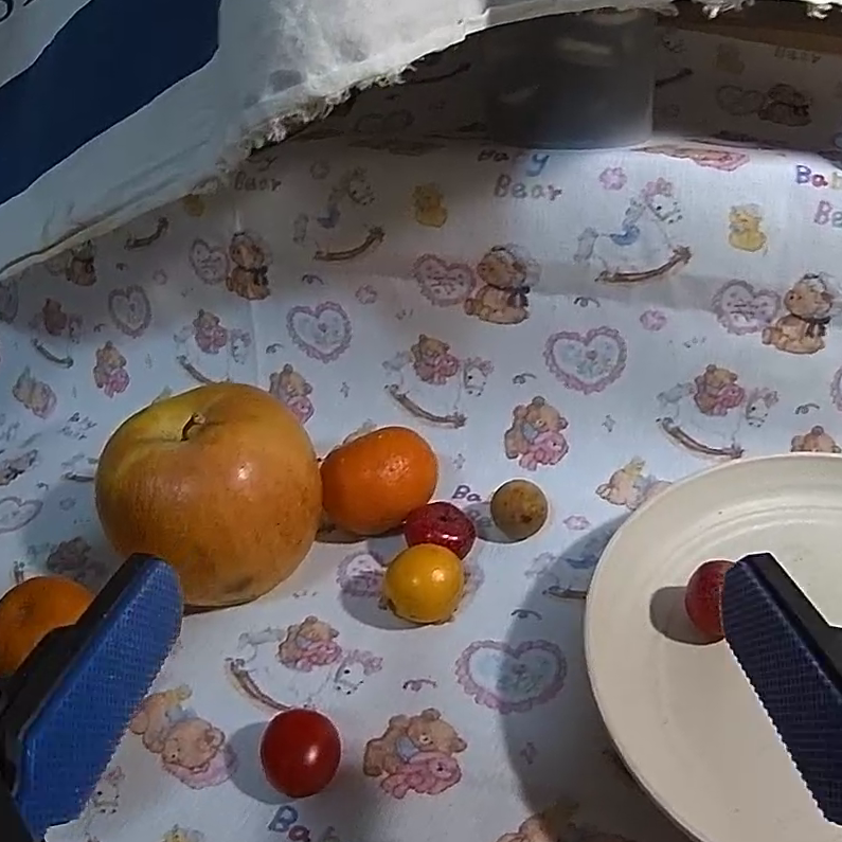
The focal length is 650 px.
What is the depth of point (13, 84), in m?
0.26
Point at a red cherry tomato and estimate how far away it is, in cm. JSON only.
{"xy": [300, 752], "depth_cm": 15.5}
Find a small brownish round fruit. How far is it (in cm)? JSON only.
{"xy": [519, 508], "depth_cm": 25.0}
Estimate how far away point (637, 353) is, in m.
0.28
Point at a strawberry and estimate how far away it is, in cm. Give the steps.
Pixel: (440, 526)
Endpoints: (406, 519), (477, 536)
Size in pixels = √((477 - 406)² + (536 - 519)²) = 73 px
Physical size ≈ 2.7 cm
Distance = focal length · physical size / size in pixels = 650 · 2.7 / 73 = 24.0 cm
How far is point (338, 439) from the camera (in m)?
0.33
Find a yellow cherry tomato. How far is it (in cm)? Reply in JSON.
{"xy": [424, 583], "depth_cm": 21.2}
